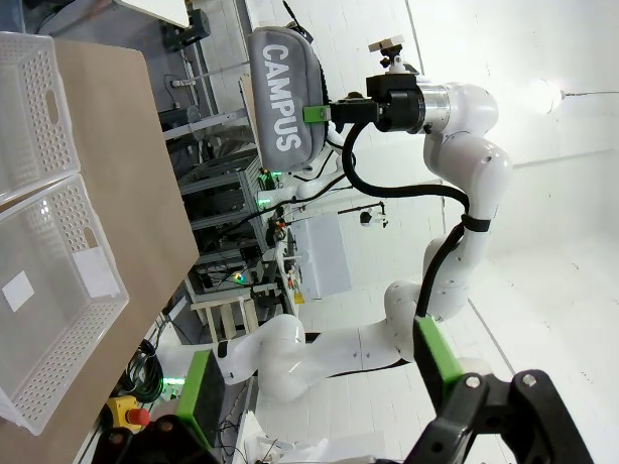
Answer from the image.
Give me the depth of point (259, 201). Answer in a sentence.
The camera's distance to point (259, 201) comes out to 246 centimetres.

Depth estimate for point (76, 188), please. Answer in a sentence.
As far as I can tell, point (76, 188) is 45 centimetres from the camera.

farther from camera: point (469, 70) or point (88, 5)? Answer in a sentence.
Of the two, point (469, 70) and point (88, 5), the farther is point (469, 70).

